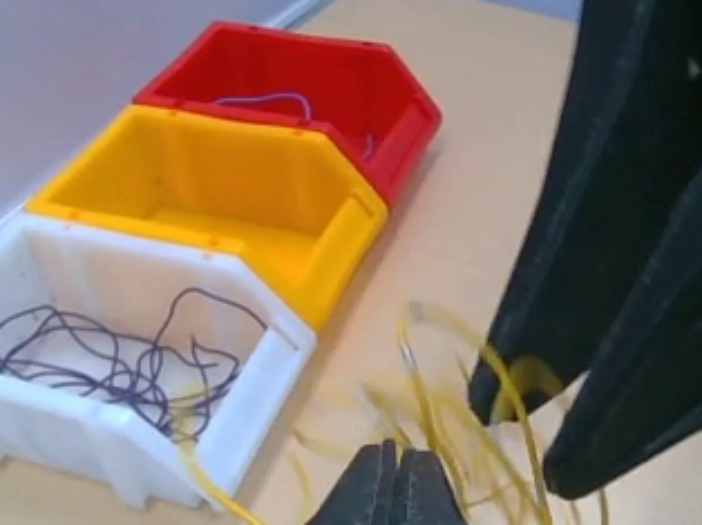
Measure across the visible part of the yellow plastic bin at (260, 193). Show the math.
True size: about 18.4 cm
Edges: (96, 139), (364, 251)
Size in the image = sqrt((364 - 96)^2 + (251 - 139)^2) = 290 px
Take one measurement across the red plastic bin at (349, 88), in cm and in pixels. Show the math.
True size: about 18.1 cm
Edges: (191, 46), (428, 141)
Size in the image = sqrt((428 - 191)^2 + (141 - 46)^2) = 255 px
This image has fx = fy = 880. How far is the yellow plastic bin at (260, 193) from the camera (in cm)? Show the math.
Distance from the camera = focal length * true size / size in the image = 880 * 18.4 / 290 = 55.8 cm
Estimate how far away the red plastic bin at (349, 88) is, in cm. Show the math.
Distance from the camera = focal length * true size / size in the image = 880 * 18.1 / 255 = 62.5 cm
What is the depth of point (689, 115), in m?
0.16
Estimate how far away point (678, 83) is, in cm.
15.5
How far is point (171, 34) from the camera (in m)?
0.71
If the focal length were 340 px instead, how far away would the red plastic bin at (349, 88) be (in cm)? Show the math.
Distance from the camera = focal length * true size / size in the image = 340 * 18.1 / 255 = 24.1 cm
